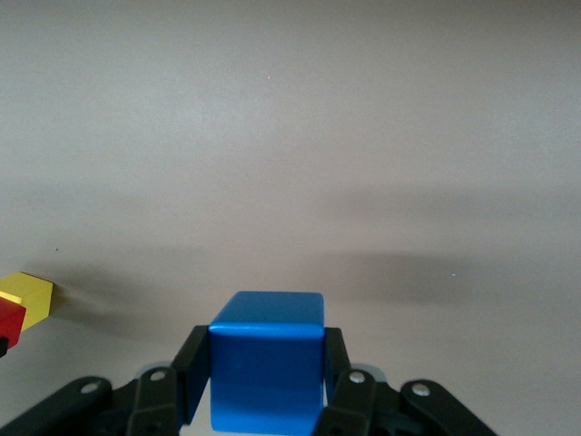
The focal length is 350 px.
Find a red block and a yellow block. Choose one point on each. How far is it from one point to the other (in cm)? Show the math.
Red block: pixel (13, 312), depth ≈ 38.5 cm
Yellow block: pixel (29, 291), depth ≈ 41.3 cm
Offset across the image ≈ 1.9 cm
Depth offset = 41.3 - 38.5 = 2.8 cm
Distance = √(offset across the image² + depth offset²) = √(1.9² + 2.8²) = 3.4 cm
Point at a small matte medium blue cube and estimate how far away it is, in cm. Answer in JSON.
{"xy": [267, 335], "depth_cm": 14.0}
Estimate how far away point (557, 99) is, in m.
0.341
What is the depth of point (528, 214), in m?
0.365
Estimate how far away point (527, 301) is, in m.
0.384
